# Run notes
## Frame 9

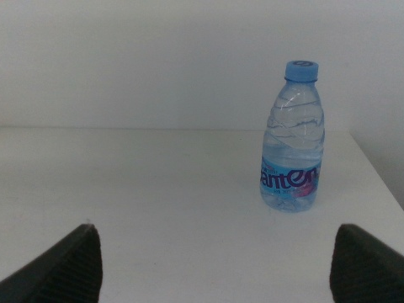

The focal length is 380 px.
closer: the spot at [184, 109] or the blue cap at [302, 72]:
The blue cap at [302, 72].
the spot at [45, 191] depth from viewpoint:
481 millimeters.
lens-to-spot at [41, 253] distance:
383 millimeters.
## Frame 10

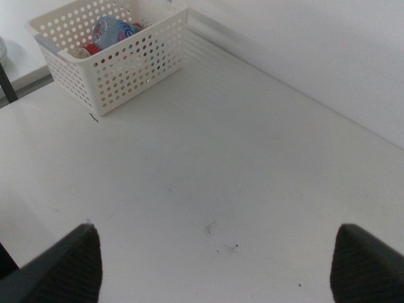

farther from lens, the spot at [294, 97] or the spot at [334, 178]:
The spot at [294, 97].
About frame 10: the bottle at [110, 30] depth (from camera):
774 millimeters.
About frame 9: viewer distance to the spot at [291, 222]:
434 millimeters.
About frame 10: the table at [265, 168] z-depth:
686 millimeters.
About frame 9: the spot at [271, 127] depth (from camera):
417 millimeters.
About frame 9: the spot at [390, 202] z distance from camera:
469 millimeters.
